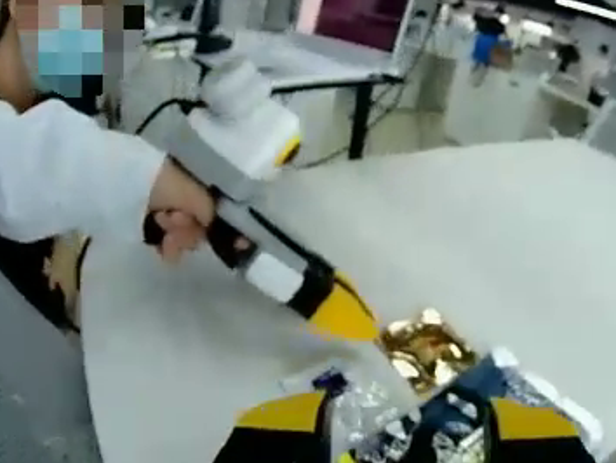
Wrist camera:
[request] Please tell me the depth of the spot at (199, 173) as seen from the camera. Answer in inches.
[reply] It's roughly 8.5 inches from the lens.
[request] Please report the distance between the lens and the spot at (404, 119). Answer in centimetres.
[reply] Roughly 316.7 centimetres from the viewpoint.
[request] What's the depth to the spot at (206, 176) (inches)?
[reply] 8.5 inches.
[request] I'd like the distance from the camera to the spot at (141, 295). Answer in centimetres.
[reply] Roughly 30.1 centimetres from the viewpoint.
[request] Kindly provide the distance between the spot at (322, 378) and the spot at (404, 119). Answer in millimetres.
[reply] They're about 3249 millimetres apart.
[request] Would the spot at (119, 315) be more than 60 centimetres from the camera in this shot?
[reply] Nope
